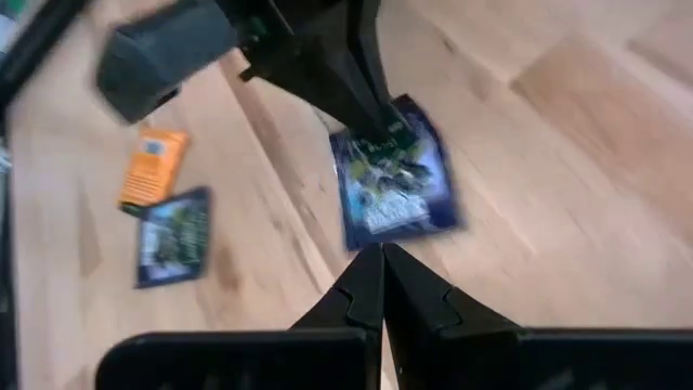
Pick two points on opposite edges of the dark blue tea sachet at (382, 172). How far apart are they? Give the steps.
Real span ≈ 6.2 cm
Edge pixels: (338, 182), (445, 158)
Span in the image = √((445 - 338)² + (182 - 158)²) = 110 px
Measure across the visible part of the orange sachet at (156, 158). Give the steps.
Real span ≈ 6.6 cm
Edge pixels: (139, 205), (167, 130)
Span in the image = √((167 - 139)² + (205 - 130)²) = 80 px
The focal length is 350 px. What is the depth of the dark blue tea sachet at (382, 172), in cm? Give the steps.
Depth = focal length × real span / span in the image = 350 × 6.2 / 110 = 19.7 cm
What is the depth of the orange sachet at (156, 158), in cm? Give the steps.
Depth = focal length × real span / span in the image = 350 × 6.6 / 80 = 28.9 cm
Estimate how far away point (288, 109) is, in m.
0.238
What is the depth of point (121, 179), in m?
0.313
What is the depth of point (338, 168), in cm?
20.8
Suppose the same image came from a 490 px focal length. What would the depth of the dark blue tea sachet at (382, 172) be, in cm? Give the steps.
Depth = focal length × real span / span in the image = 490 × 6.2 / 110 = 27.6 cm
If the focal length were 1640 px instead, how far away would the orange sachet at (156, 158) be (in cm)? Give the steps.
Depth = focal length × real span / span in the image = 1640 × 6.6 / 80 = 135.3 cm
